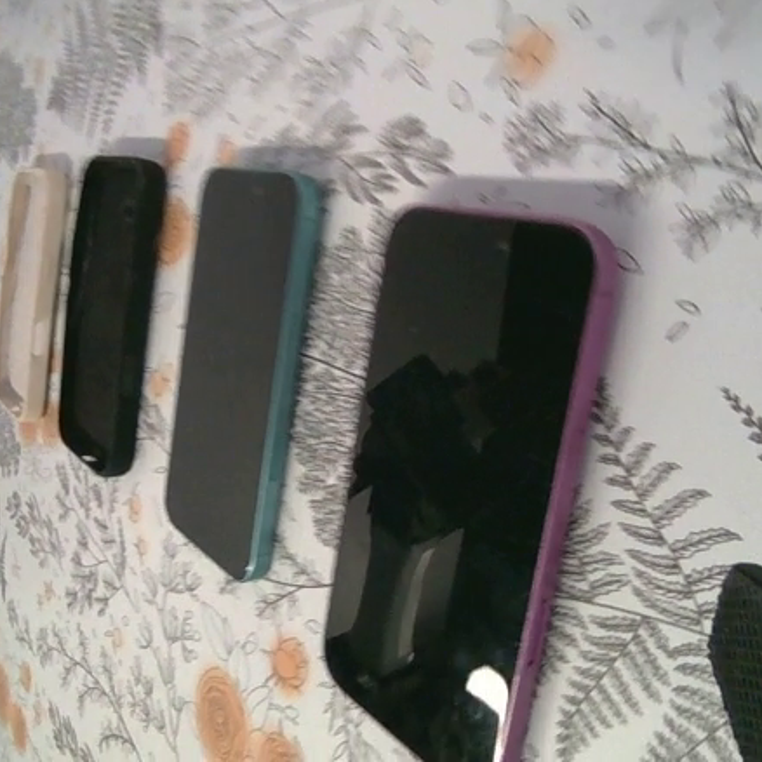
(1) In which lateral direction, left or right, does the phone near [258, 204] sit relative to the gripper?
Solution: left
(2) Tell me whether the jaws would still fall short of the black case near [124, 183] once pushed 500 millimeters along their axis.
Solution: no
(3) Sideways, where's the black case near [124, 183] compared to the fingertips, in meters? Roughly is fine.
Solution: 0.11 meters to the left
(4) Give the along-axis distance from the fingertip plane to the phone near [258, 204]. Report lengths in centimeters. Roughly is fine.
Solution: approx. 19 centimeters
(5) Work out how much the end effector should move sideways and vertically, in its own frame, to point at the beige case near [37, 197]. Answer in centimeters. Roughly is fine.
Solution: 20 centimeters to the left, 4 centimeters down
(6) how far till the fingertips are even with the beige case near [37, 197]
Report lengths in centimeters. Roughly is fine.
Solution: approx. 38 centimeters
